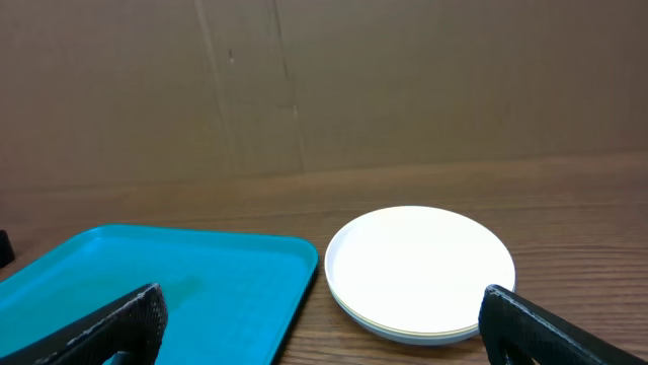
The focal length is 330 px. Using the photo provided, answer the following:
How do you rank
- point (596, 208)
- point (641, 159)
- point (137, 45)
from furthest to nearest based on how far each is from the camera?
1. point (137, 45)
2. point (641, 159)
3. point (596, 208)

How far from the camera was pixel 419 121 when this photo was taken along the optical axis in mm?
574

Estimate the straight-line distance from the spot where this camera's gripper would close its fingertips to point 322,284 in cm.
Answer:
27.7

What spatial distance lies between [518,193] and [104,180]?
83.8cm

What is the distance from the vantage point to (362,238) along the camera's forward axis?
38.5cm

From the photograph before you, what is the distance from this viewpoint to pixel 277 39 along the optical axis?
562 mm

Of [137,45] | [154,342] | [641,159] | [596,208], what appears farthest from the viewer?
[137,45]

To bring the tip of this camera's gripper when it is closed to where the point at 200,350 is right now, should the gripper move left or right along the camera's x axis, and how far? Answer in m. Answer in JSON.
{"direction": "left", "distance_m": 0.111}

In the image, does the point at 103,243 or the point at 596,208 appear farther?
the point at 103,243

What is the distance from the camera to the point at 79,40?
628 millimetres

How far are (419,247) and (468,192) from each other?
169 mm

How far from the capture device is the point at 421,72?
21.37 inches

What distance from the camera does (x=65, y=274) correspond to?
45.1 cm

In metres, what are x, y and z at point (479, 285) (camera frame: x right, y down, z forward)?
(0.150, 0.099, 0.310)

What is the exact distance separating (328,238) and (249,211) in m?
0.165

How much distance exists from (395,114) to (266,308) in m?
0.393

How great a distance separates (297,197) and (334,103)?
0.181 metres

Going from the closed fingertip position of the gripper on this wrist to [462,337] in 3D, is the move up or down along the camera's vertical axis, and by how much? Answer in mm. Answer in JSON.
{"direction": "down", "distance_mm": 90}

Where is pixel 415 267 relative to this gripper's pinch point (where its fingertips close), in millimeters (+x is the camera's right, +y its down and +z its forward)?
(101, 57, 255)

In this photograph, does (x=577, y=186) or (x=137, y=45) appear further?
(x=137, y=45)

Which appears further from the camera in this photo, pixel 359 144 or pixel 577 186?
pixel 359 144

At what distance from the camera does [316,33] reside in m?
0.548

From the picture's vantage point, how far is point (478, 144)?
22.51 inches

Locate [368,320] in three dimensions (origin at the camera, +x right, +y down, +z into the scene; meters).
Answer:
(0.040, 0.119, 0.279)

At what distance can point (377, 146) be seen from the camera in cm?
60.7

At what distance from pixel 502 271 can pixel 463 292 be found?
0.137ft

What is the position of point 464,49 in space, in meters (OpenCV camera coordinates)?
(0.227, -0.209, 0.517)
